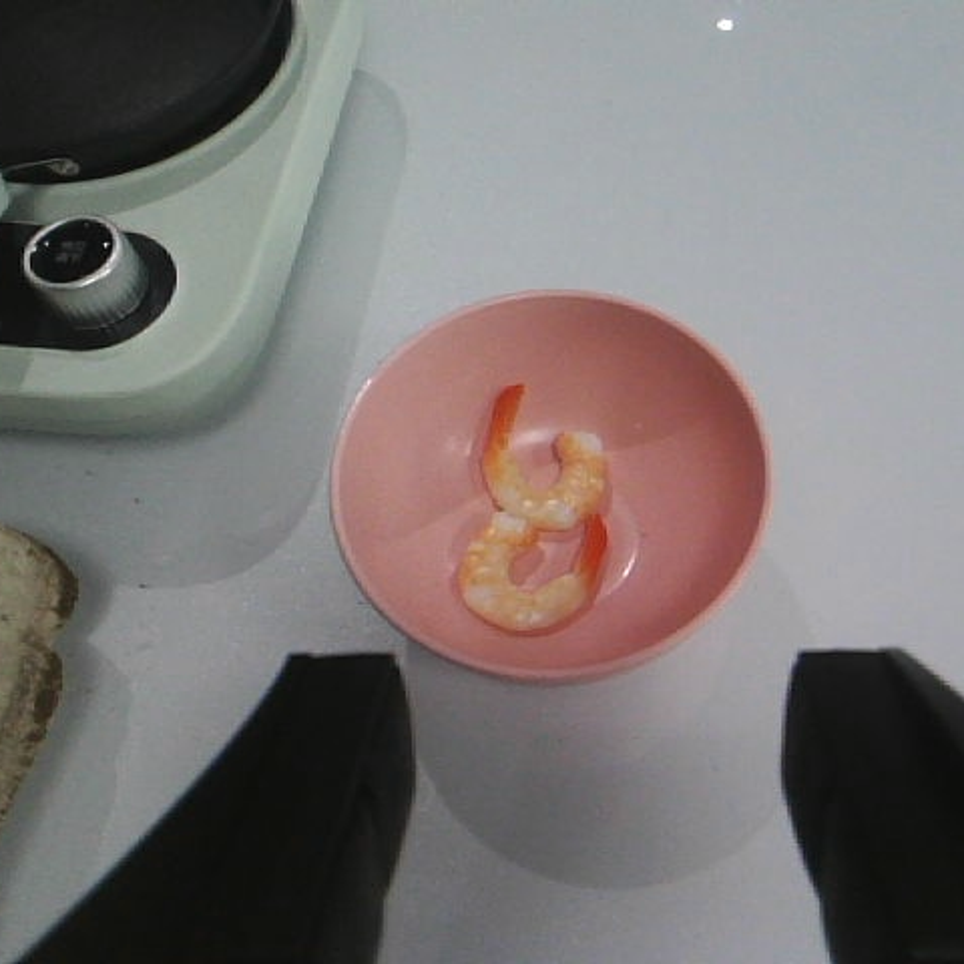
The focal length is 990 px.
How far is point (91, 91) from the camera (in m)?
0.383
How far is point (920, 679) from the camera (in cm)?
10.3
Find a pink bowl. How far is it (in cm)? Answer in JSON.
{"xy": [613, 370], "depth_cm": 35.0}
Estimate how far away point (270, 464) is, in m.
0.375
